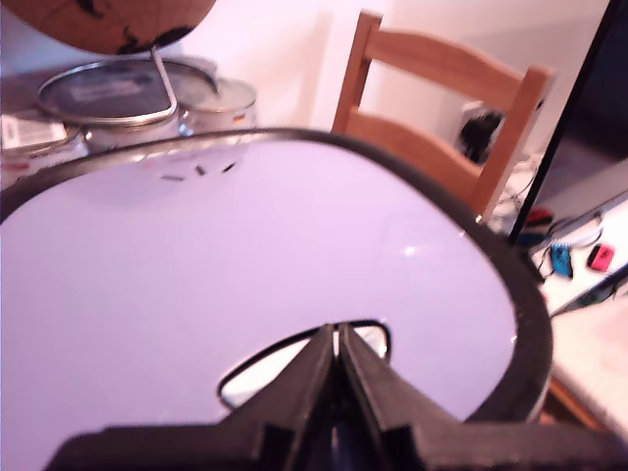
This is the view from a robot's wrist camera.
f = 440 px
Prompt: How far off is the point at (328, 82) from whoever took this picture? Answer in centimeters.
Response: Estimated at 84 centimeters.

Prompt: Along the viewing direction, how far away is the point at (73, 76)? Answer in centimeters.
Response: Depth: 54 centimeters.

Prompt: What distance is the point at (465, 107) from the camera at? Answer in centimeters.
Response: About 111 centimeters.

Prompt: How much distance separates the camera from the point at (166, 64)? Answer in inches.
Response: 23 inches, roughly.

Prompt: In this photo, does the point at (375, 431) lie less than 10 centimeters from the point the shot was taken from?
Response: Yes

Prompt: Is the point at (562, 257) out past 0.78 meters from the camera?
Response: Yes

